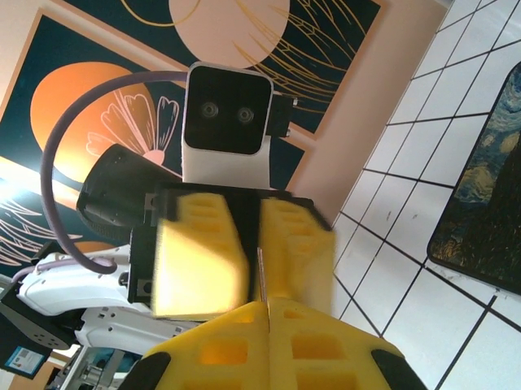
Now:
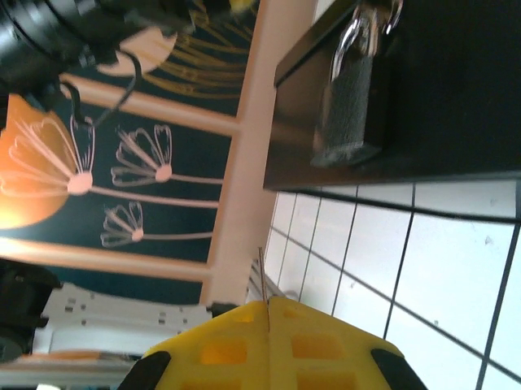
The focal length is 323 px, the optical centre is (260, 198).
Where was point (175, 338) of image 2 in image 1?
on the gripper
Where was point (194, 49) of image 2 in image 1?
[291, 58]
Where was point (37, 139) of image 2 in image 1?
[127, 110]
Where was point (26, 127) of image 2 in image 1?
[121, 98]
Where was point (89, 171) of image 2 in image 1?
[162, 150]
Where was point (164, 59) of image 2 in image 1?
[260, 61]
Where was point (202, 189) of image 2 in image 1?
hidden
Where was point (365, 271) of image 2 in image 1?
[406, 349]
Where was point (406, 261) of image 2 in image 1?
[458, 363]
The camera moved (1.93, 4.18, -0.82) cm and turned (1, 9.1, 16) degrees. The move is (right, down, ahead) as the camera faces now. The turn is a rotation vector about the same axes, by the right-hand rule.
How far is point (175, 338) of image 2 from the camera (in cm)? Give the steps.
In image 1: it moves with the camera, so can't triangulate
Estimated depth ~ 7.0 cm
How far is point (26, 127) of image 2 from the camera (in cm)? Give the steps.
In image 1: (121, 98)
Lens distortion: small
Without the rotation = (121, 98) rotated by (-1, -9.1, -16) degrees = (32, 148)
Disparity in y = 148 - 127 = 21 px
Pixels from centre = 148 - 198 = -50 px
Depth = (focal length * move down - pixels from centre * move ahead) / disparity = (323 * 4.18 - (-50) * (-0.82)) / 21 = (1350.14 - 41) / 21 = 1309.14 / 21 = 62.3 cm
